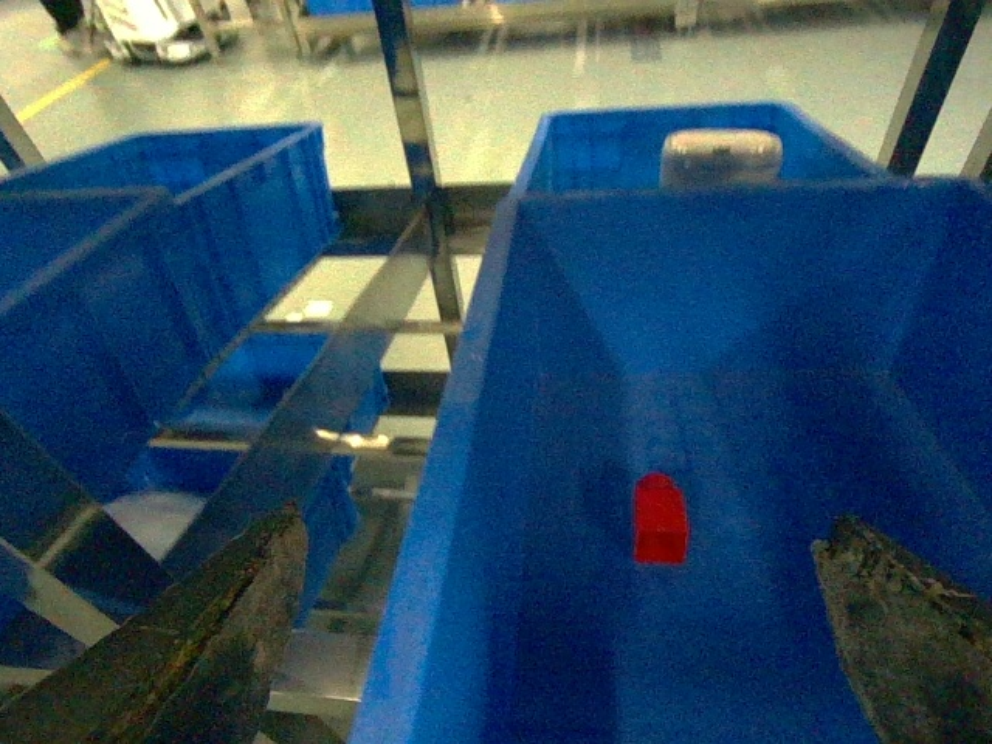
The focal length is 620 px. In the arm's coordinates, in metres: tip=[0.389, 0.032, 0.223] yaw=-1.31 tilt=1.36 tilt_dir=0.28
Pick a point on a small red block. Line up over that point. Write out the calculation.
Small red block: at (661, 520)
Where the gripper would land: below the image
Error right in the image ≈ 0.062 m
Error up in the image ≈ 0.176 m
Image right, in the arm's axes = (cos(yaw), sin(yaw)) = (cos(-1.31), sin(-1.31)) = (0.258, -0.966)
Image up, in the arm's axes = (-sin(yaw), cos(yaw)) = (0.966, 0.258)
Move = error right · image right + error up · image up = 0.062 · (0.258, -0.966) + 0.176 · (0.966, 0.258) = (0.186, -0.014) m
New position = tip + move = (0.389, 0.032) + (0.186, -0.014) = (0.575, 0.018) m
Length of the move = √(0.186² + (-0.014)²) = 0.187 m
Lined up before the move (within 0.02 m)? 0.187 ≥ 0.02, so no
